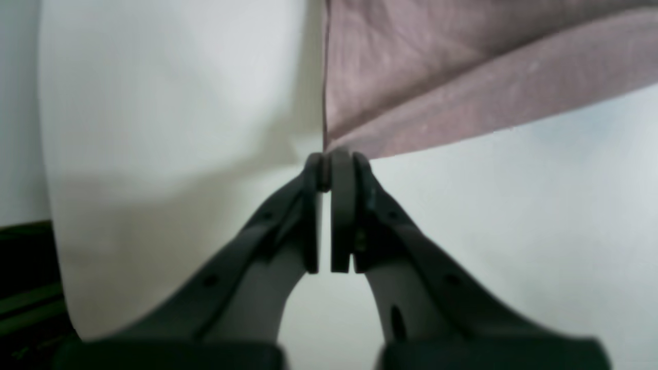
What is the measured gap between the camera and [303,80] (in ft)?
0.66

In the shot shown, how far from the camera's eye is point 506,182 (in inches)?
6.46

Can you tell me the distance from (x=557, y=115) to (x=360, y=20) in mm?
121

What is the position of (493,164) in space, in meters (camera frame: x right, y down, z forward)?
(0.094, -0.014, 0.165)

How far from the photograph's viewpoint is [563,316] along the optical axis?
160 millimetres

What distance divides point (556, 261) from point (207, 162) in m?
0.25

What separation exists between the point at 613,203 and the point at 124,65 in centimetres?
37.8

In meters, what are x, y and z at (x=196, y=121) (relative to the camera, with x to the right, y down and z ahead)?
(-0.116, -0.056, 0.234)

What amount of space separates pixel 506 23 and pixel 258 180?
0.615 feet

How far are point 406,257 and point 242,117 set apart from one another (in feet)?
0.62

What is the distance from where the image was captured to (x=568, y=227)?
0.512 feet

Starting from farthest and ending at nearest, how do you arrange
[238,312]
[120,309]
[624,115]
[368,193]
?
1. [120,309]
2. [624,115]
3. [368,193]
4. [238,312]

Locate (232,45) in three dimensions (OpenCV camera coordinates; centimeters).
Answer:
(-8.0, -11.1, 21.7)

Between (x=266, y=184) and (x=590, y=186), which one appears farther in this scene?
(x=266, y=184)

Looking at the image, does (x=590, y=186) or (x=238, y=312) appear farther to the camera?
(x=590, y=186)

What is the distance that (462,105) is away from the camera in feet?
0.52

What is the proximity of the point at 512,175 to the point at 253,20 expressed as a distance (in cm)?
20.9

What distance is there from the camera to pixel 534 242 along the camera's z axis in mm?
162

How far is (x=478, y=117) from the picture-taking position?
0.16m

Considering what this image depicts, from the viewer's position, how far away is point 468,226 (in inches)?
6.80

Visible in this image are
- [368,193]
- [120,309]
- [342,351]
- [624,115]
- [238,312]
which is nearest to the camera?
[238,312]

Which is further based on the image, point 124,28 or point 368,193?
point 124,28

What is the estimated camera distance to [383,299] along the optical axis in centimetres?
9.0
